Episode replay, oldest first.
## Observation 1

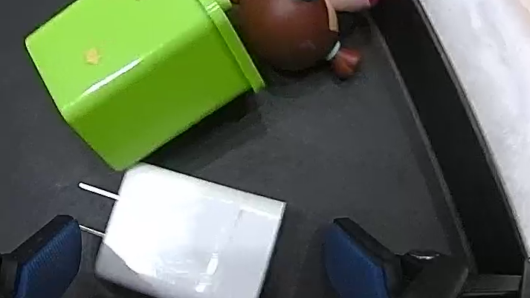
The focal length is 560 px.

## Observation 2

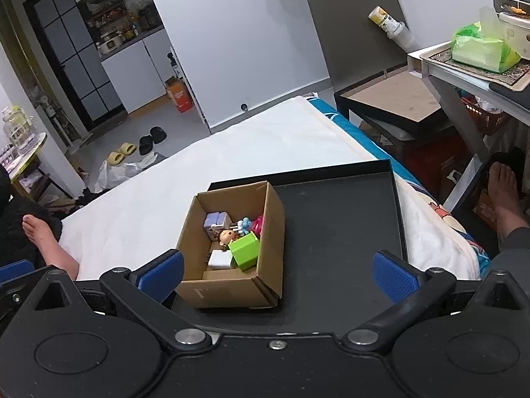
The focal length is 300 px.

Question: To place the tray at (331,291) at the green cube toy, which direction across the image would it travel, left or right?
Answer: Left.

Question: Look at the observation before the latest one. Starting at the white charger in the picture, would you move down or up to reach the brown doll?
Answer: Up.

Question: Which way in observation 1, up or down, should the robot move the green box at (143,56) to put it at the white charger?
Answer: Down.

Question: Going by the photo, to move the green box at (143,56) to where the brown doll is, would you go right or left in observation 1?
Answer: Right.

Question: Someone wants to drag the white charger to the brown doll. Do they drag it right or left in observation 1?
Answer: Right.

